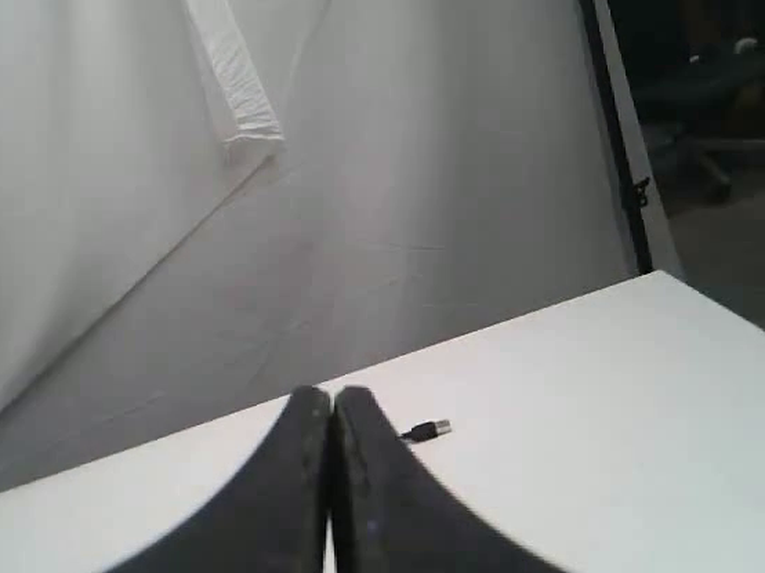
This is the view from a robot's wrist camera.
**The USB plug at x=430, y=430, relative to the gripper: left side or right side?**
right

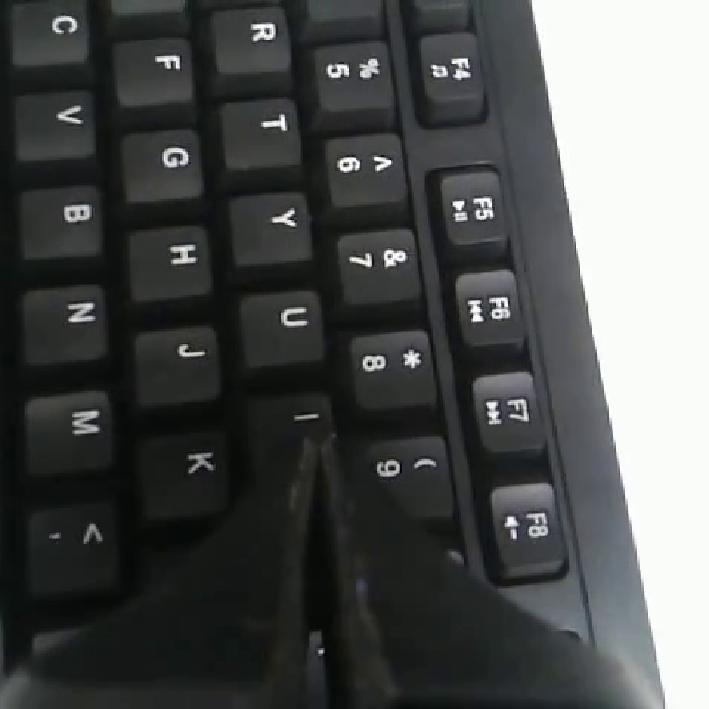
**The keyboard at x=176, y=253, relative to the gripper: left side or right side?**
left

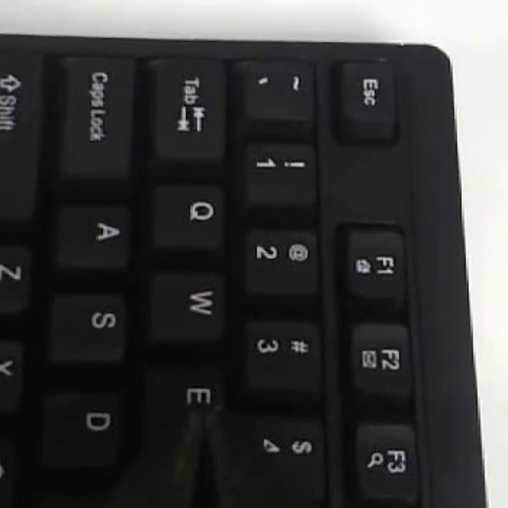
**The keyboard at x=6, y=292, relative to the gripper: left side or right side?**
left

